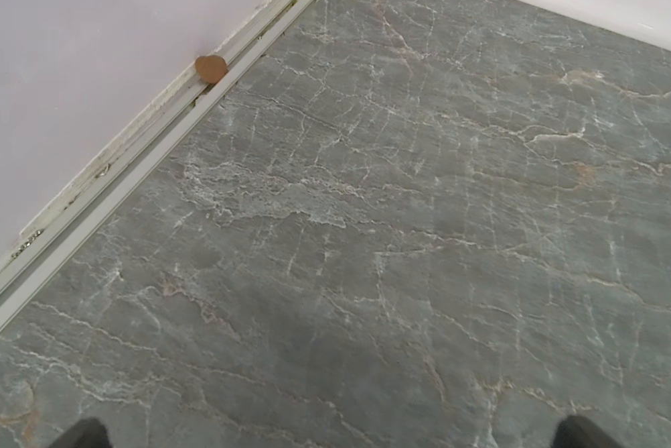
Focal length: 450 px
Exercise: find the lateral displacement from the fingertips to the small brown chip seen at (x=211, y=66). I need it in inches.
3.4 in to the left
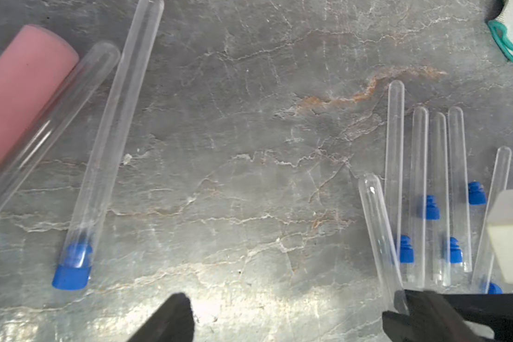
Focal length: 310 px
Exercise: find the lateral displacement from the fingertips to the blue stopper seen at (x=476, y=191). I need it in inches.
7.1 in to the right
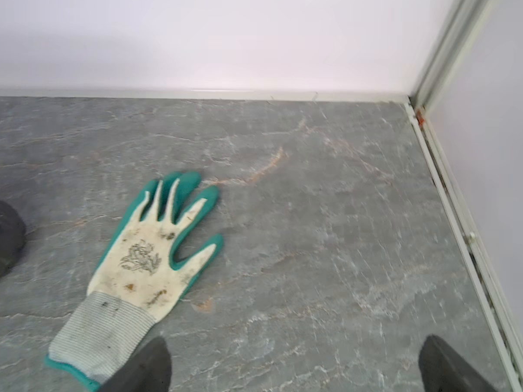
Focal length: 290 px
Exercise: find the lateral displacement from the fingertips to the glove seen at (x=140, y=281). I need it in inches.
6.3 in to the left
